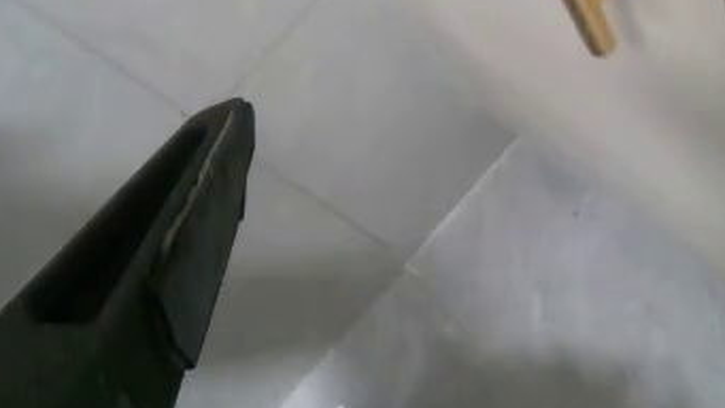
Estimate the real-world distance between pixel (251, 277) and pixel (689, 317). (in centimeters) Round it.
47 cm.

Please report the distance between the lens and pixel (330, 173). (in centimeters) Round it.
74 cm.

how much further is pixel (689, 317) than pixel (245, 69) from the cam
(in centimeters) Round it.
11 cm.

How much distance separates the camera from pixel (251, 277) in centimeters? Round it.
78 cm.

How much distance separates the camera from pixel (332, 9) in centimeters? Round it.
62 cm.

